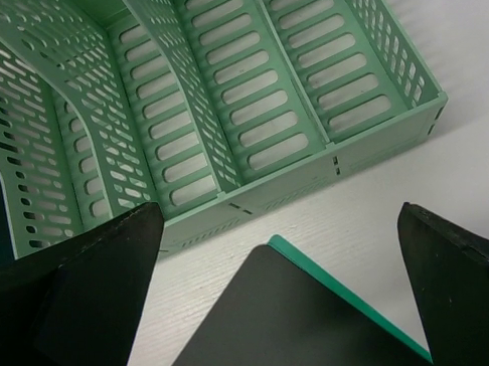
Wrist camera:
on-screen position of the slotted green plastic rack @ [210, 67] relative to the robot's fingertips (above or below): above
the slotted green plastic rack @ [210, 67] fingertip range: 0.279 m
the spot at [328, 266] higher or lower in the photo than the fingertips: lower
